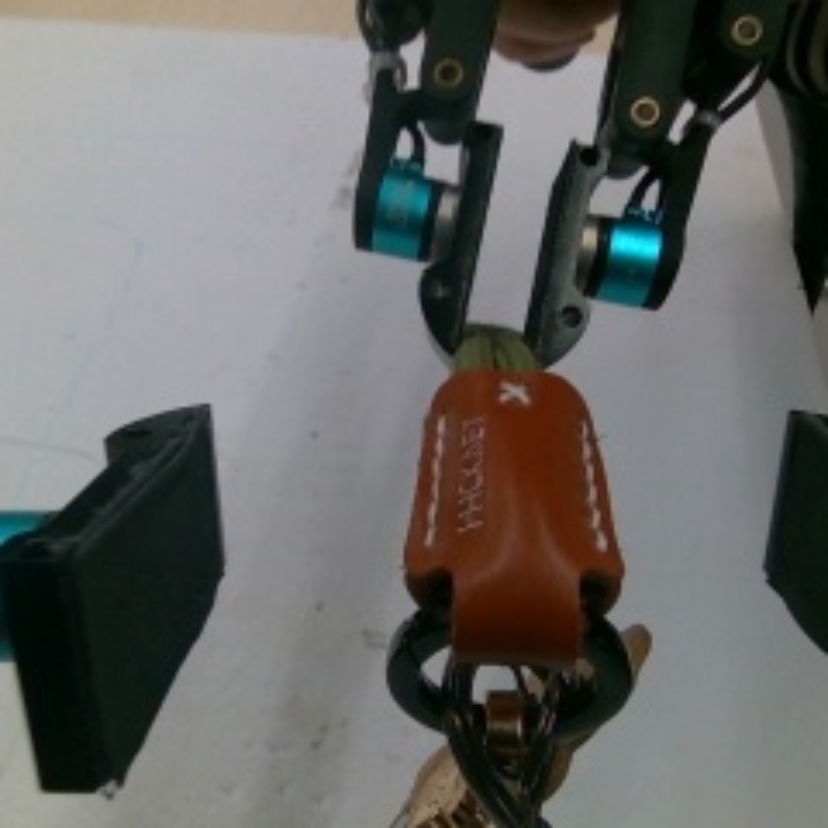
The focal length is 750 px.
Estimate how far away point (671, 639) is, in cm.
23.8
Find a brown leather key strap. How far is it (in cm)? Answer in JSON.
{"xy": [515, 560], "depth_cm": 7.8}
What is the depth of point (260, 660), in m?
0.234
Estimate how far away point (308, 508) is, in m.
0.268
